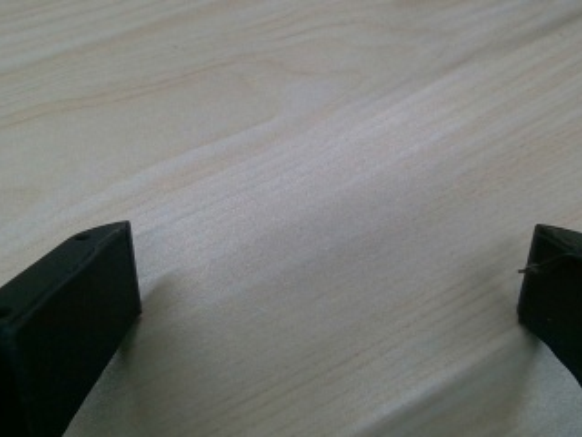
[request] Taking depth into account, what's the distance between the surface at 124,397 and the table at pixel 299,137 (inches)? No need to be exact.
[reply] 3 inches.
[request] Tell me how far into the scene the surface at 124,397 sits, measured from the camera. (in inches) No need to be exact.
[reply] 4 inches.
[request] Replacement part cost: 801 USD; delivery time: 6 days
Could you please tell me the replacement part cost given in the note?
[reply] 801 USD
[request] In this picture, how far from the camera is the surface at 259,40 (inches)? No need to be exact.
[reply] 6 inches.
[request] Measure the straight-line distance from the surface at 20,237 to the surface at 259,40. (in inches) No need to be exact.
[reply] 4 inches.
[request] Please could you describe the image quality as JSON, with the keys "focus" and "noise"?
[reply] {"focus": "slightly soft", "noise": "some visible grain"}
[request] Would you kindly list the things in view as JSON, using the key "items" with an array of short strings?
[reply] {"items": ["black gripper jaw on the left", "black gripper jaw on the right", "pale wood-grain surface"]}
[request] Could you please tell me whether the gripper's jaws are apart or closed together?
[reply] The jaws are apart, with a wide gap between them.
